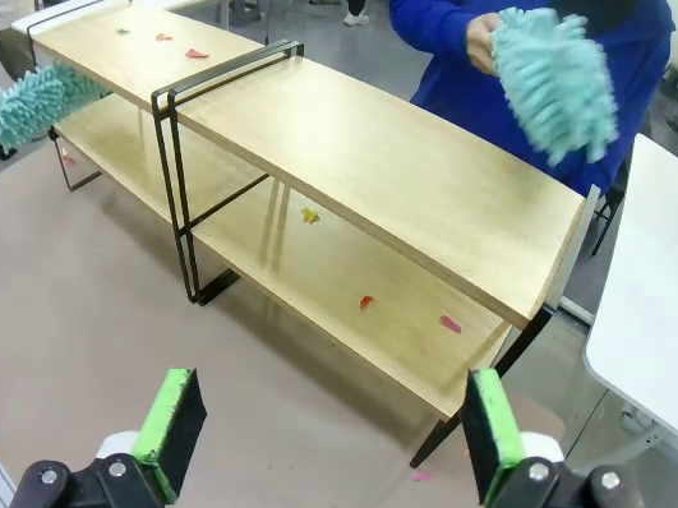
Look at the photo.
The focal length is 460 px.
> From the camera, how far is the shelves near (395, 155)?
42.8 cm from the camera.
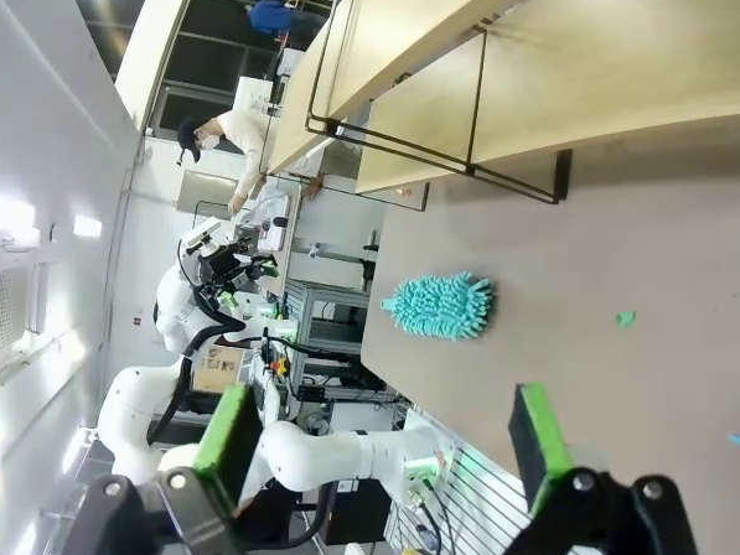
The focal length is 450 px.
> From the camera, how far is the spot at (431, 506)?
91.3 cm from the camera.
